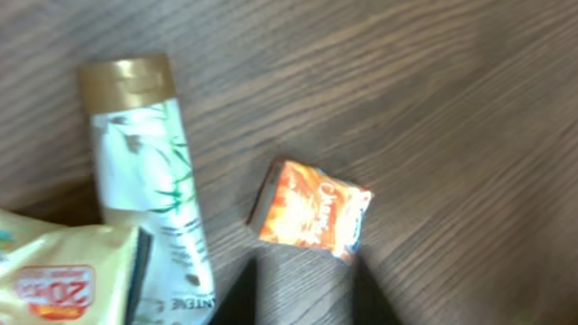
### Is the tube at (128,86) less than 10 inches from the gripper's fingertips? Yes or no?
yes

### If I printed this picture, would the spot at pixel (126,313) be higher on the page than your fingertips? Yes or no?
No.

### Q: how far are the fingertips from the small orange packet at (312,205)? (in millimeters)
Distance is 173 millimeters.

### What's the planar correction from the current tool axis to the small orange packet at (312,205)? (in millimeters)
It's 10 millimeters right and 93 millimeters down in the gripper's frame.

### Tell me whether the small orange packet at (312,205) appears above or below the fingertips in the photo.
In the photo, the small orange packet at (312,205) is above the fingertips.

